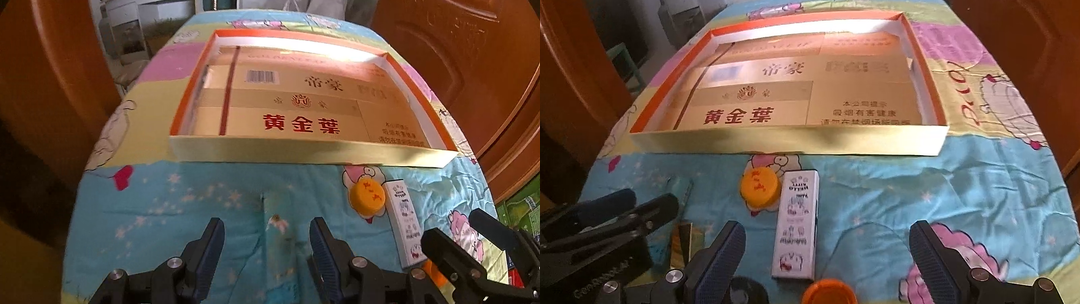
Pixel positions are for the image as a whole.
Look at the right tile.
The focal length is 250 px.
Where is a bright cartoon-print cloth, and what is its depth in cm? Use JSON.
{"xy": [975, 187], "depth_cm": 16.4}
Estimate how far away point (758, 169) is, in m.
0.181
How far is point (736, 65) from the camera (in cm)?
28.4
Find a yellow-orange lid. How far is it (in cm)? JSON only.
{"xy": [760, 190], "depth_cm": 17.1}
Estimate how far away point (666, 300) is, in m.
0.056
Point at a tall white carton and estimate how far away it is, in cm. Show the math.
Pixel: (796, 228)
Edge pixels: (776, 222), (816, 225)
Span in the image = √((816 - 776)² + (225 - 222)²) = 40 px
Real span ≈ 2.6 cm
Distance = focal length × real span / span in the image = 250 × 2.6 / 40 = 16.2 cm
